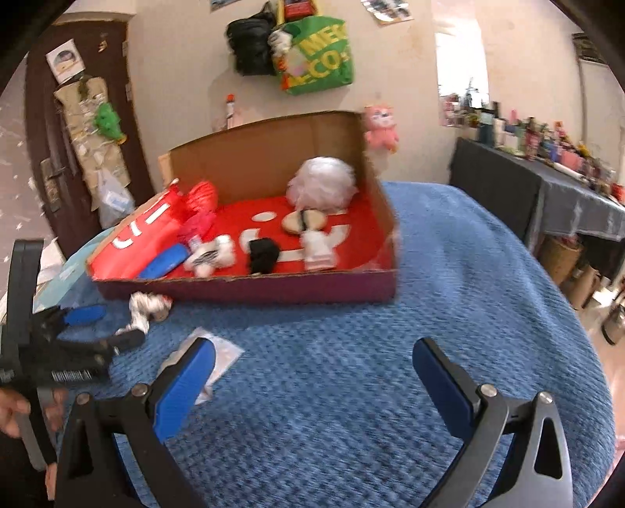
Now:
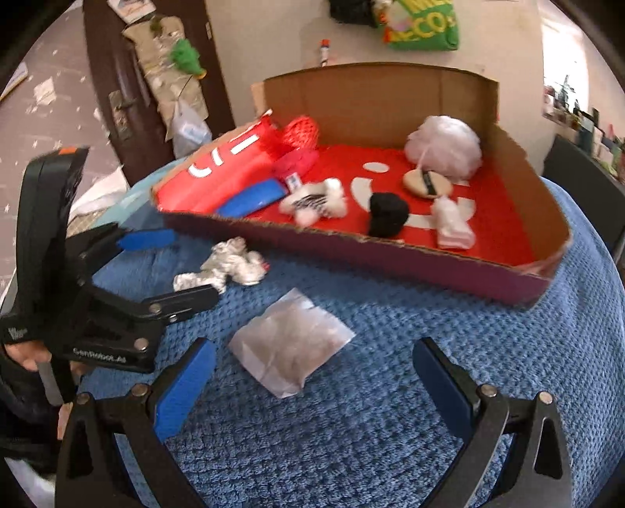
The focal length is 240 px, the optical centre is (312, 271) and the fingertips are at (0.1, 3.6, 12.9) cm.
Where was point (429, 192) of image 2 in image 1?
[303, 229]
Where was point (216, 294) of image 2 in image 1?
[142, 339]
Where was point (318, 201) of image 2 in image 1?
[212, 256]
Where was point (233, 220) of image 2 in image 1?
[149, 280]
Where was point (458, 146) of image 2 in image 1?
[327, 182]
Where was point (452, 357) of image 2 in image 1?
[322, 353]
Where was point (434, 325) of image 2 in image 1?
[304, 332]
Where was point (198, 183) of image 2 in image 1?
[122, 253]
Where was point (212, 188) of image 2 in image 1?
[133, 256]
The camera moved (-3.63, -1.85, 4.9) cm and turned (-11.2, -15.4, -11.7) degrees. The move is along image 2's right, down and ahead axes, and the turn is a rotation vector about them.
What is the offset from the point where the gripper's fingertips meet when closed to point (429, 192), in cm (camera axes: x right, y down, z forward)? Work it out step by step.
Same point in image 1: (303, 229)
Lens distortion: too large to triangulate
Estimated depth ~ 20.0 cm
Right of the camera ~ 11.1 cm
Down from the camera ~ -7.5 cm
From the fingertips = (right, down, depth) - fingertips = (11.1, -7.5, 20.0) - (0.1, 3.6, 12.9) = (11.0, -11.1, 7.1) cm
Would the fingertips close on that exact spot? no
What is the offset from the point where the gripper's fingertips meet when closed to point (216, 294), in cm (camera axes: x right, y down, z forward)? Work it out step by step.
Same point in image 1: (142, 339)
Lens distortion: too large to triangulate
Estimated depth ~ 14.6 cm
Right of the camera ~ -6.2 cm
Down from the camera ~ 1.5 cm
From the fingertips = (right, down, depth) - fingertips = (-6.2, 1.5, 14.6) - (0.1, 3.6, 12.9) = (-6.3, -2.1, 1.7) cm
Would the fingertips close on that exact spot? no
